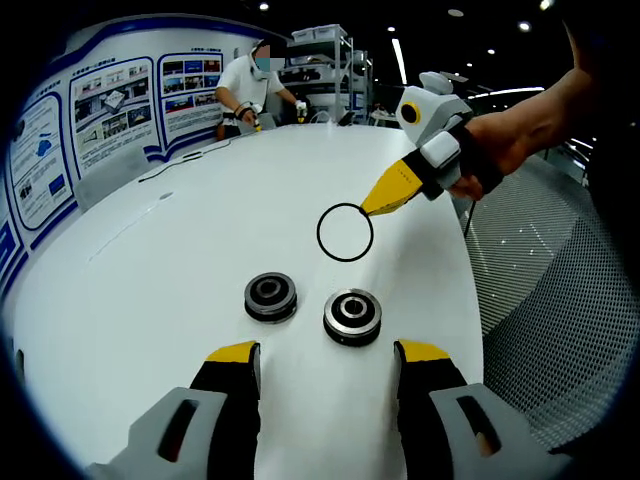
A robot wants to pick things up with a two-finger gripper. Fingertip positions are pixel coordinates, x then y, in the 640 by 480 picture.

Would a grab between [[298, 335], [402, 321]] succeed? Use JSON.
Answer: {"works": true}

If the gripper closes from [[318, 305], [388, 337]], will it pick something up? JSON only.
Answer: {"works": true}

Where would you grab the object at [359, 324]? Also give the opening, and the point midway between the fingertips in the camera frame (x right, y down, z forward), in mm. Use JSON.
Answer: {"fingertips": [[311, 313], [393, 325]], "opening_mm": 66, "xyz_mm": [22, 58, 155]}

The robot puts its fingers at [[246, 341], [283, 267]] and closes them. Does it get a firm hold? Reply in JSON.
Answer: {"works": true}

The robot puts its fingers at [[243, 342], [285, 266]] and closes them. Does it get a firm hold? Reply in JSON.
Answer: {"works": true}

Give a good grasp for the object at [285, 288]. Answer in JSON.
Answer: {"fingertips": [[233, 312], [308, 290]]}

